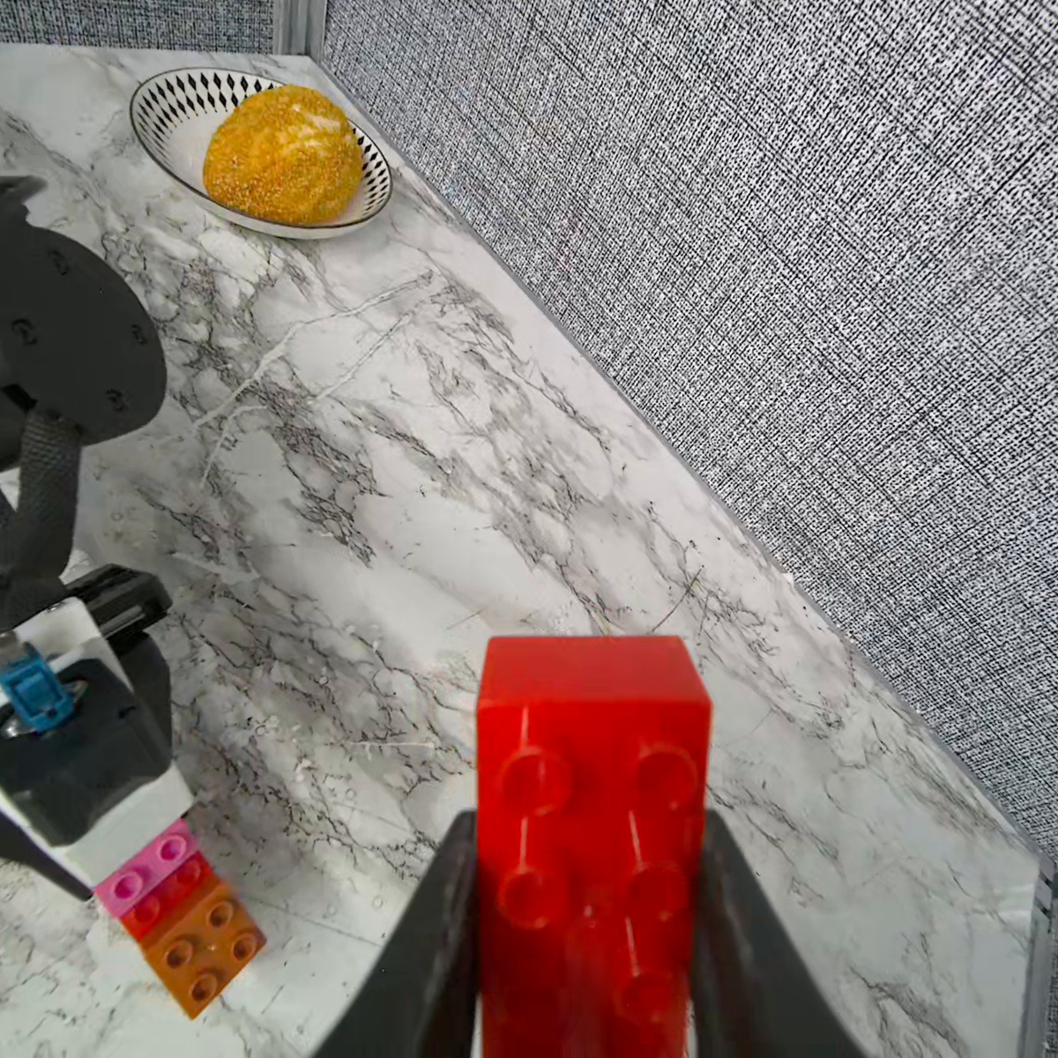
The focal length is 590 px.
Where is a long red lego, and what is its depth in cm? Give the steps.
Position in the image: (590, 711)
Edges: (478, 847), (699, 847)
Apparent size = 699 − 478 = 221 px
Physical size ≈ 3.0 cm
Depth = focal length × physical size ÷ apparent size = 590 × 3.0 ÷ 221 = 8.0 cm
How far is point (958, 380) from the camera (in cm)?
46.2
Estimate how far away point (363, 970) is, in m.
0.300
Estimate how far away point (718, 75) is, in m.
0.478
